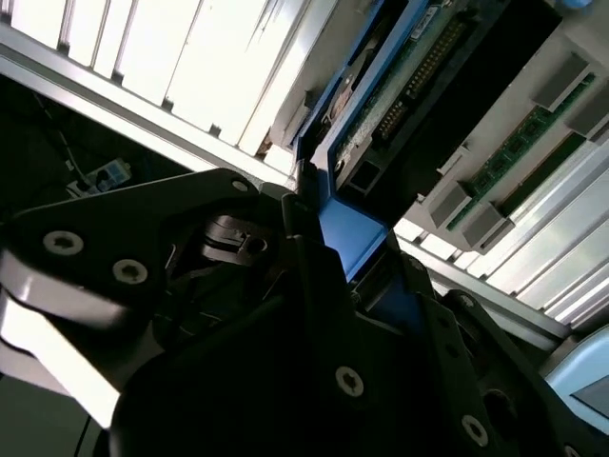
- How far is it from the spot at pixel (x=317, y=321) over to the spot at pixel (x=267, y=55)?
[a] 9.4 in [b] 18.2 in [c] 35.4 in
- a
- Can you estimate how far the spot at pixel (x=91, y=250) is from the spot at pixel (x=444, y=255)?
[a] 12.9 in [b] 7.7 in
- a
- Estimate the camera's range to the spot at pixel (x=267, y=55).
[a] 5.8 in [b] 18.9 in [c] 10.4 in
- c
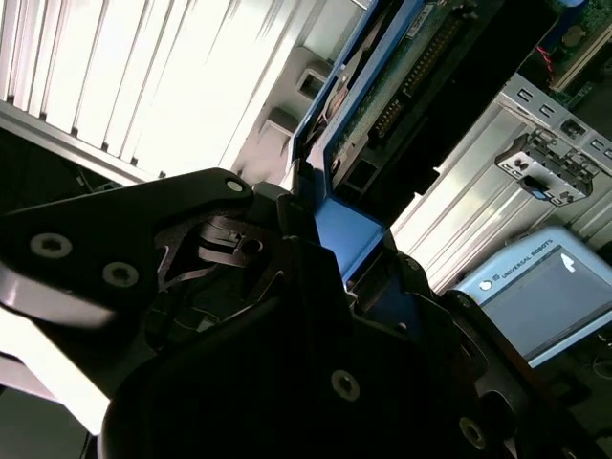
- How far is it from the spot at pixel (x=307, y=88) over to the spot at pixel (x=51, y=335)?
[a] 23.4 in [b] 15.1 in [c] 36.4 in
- b
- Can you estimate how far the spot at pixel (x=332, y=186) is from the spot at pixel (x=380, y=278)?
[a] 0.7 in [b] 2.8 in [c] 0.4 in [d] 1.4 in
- d
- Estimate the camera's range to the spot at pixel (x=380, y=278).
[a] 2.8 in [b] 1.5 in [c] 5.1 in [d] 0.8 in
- c
